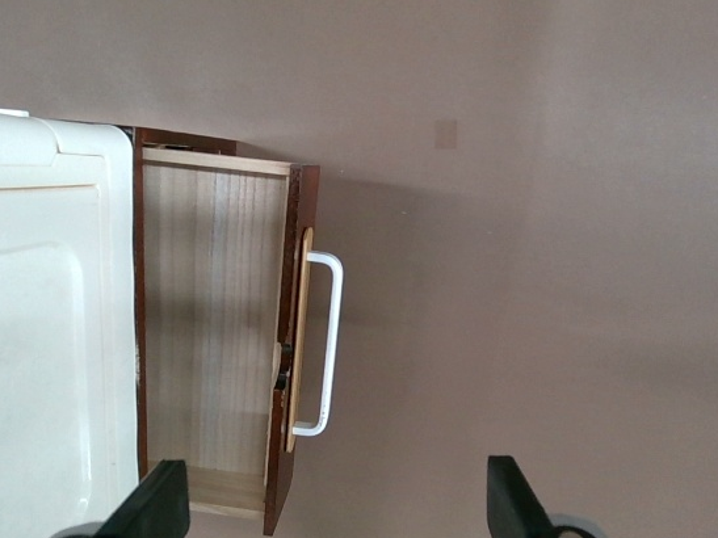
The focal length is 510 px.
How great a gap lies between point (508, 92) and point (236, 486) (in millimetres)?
474

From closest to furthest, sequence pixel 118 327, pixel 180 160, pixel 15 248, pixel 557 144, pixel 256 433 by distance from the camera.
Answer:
pixel 15 248 < pixel 118 327 < pixel 180 160 < pixel 256 433 < pixel 557 144

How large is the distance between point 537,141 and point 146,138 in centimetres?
37.7

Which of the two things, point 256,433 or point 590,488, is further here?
point 590,488

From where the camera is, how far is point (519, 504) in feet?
0.377

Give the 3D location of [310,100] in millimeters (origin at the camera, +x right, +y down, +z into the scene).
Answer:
(-52, -181, 552)

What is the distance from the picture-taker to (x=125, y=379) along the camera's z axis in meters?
0.396

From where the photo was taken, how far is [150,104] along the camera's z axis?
57.6 centimetres

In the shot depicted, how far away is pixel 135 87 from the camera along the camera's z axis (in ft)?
1.884

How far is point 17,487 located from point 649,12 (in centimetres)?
64.2

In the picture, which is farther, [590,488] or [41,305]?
[590,488]

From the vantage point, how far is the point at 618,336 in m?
0.563

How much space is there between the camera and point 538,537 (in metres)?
0.106

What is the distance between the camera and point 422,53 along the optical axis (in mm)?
527

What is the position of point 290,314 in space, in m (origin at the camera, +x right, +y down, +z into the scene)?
(-0.053, 0.036, 0.401)

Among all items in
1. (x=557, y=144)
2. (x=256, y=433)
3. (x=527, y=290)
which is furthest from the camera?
(x=527, y=290)

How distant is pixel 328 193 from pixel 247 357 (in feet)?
0.694

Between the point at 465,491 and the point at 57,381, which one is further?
the point at 465,491

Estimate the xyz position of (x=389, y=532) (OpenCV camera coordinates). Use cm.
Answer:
(4.0, 34.5, 65.7)

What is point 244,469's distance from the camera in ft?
1.581

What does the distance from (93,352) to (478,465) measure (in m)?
0.462

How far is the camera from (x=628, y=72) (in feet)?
1.659

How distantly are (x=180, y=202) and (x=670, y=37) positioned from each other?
1.607 ft
